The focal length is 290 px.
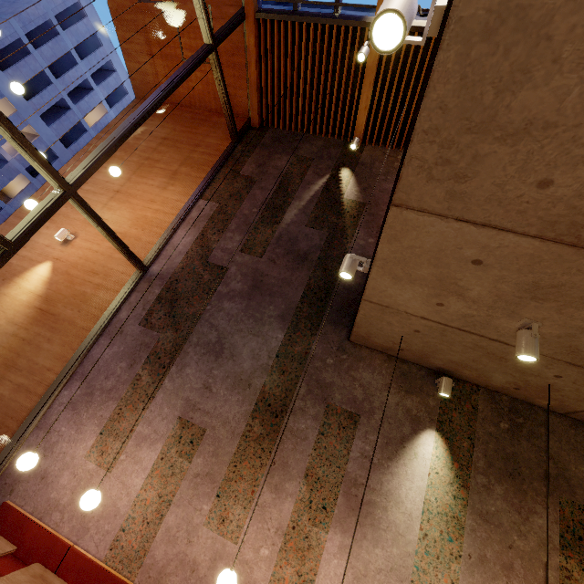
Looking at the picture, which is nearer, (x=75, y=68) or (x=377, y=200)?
(x=377, y=200)

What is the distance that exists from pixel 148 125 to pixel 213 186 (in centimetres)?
330

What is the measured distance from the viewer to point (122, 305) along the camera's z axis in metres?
5.34

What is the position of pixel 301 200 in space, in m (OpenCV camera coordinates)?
(0.21, -1.96, 6.25)

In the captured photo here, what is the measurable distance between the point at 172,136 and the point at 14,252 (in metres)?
5.49

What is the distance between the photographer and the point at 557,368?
10.0 feet

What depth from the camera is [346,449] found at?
4.01 meters

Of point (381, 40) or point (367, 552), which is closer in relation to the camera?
point (381, 40)

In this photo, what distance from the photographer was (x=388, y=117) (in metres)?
6.46

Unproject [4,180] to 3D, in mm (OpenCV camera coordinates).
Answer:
(-21953, -8524, 22266)

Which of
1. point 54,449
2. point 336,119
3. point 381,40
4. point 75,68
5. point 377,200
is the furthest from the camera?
point 75,68

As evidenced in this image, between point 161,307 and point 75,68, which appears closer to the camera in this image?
point 161,307

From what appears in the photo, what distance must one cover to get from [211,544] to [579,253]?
15.6 ft

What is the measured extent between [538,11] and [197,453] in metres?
5.02

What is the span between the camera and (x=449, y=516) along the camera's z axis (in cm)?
360

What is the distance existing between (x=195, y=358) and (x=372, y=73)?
6.48m

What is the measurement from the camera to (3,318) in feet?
17.7

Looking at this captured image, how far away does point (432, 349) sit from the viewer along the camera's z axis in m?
3.82

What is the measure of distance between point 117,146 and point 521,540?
24.2 ft

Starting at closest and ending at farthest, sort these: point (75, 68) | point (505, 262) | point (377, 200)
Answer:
point (505, 262), point (377, 200), point (75, 68)

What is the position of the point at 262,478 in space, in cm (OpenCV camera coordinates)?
(-40, 251, 392)

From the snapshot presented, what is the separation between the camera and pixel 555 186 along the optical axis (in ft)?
5.11

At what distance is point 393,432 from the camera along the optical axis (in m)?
4.07
